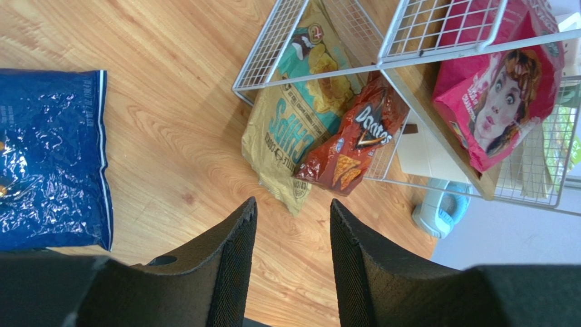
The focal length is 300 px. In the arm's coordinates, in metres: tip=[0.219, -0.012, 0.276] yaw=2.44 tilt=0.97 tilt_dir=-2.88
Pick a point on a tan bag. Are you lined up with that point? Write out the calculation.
Tan bag: pixel (299, 109)
Spot straight below the gripper: (151, 158)
Gap right in the image ≈ 0.201 m
Gap up in the image ≈ 0.066 m
Image right, in the arm's axes = (cos(yaw), sin(yaw)) = (cos(2.44), sin(2.44)) = (-0.764, 0.645)
Image up, in the arm's axes = (-sin(yaw), cos(yaw)) = (-0.645, -0.764)
Move = gap right × image right + gap up × image up = 0.201 × (-0.764, 0.645) + 0.066 × (-0.645, -0.764) = (-0.196, 0.079) m
Target = tip + move = (0.219, -0.012) + (-0.196, 0.079) = (0.023, 0.067) m
Distance to move = √((-0.196)² + 0.079²) = 0.211 m
Lined up (within 0.02 m)? 0.211 ≥ 0.02, so no
